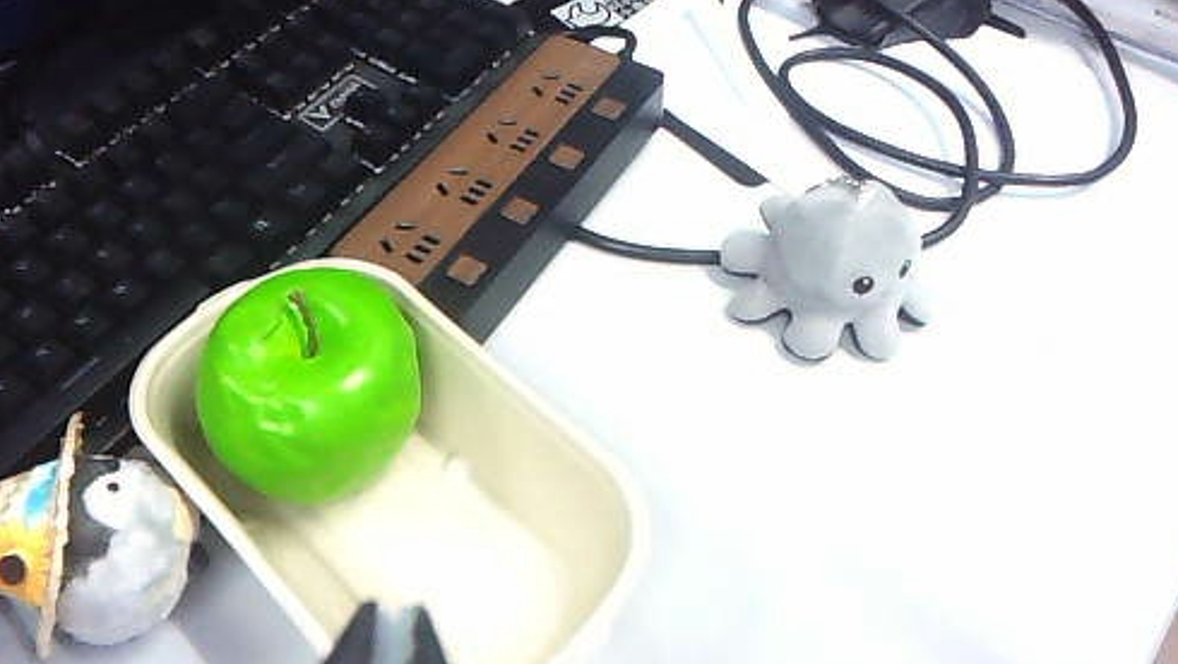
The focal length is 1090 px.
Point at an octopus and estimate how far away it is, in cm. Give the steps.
Location: (828, 268)
Endpoints: (728, 281), (917, 263)
Span in the image = √((917 - 728)² + (281 - 263)²) = 190 px
Real span ≈ 8.4 cm
Distance from the camera = focal length × real span / span in the image = 1090 × 8.4 / 190 = 48.2 cm
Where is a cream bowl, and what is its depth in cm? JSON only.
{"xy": [599, 556], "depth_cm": 36.8}
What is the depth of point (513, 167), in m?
0.505
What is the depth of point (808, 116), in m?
0.589
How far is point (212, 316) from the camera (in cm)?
41.4
